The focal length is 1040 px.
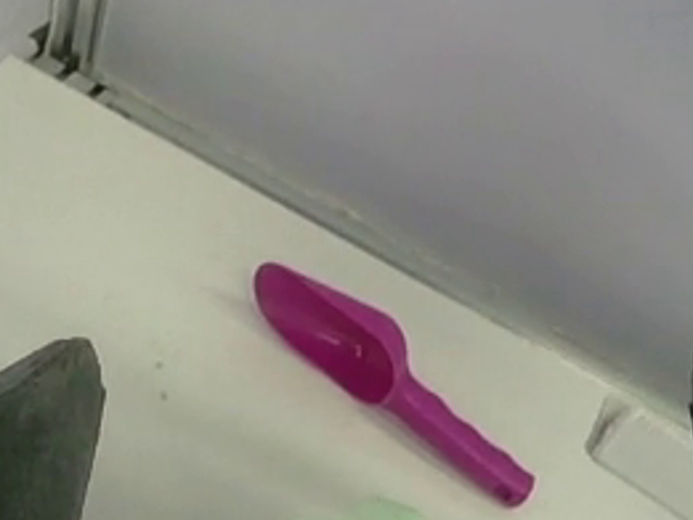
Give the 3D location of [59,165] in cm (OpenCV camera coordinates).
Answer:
(-20.5, -6.8, 75.5)

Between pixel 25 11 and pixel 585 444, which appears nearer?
pixel 585 444

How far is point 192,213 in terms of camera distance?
767 mm

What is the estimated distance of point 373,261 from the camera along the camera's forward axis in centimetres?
79.4

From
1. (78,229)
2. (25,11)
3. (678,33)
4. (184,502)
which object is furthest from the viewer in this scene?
(25,11)

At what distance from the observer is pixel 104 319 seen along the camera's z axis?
2.243 ft

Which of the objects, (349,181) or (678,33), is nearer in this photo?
(678,33)

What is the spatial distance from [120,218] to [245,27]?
18.2 centimetres

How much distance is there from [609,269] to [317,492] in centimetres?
30.5

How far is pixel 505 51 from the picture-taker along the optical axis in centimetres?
72.8

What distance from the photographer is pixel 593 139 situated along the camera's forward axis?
2.434ft

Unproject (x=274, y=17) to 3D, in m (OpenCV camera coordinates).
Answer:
(-0.054, -0.185, 0.786)

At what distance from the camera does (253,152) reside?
868 millimetres

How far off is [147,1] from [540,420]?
0.44 m

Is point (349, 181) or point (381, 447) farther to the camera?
point (349, 181)

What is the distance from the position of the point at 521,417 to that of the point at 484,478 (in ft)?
0.25

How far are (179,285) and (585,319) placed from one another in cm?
33.5

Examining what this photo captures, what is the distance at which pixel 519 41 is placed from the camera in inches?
28.32

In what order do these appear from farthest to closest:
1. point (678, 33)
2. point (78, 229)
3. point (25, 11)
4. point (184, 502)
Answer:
point (25, 11)
point (78, 229)
point (678, 33)
point (184, 502)

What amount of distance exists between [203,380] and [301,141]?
0.25m

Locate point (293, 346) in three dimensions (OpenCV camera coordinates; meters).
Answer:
(-0.035, 0.058, 0.714)

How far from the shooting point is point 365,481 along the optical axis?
664mm

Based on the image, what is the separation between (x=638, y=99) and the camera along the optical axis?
710 millimetres
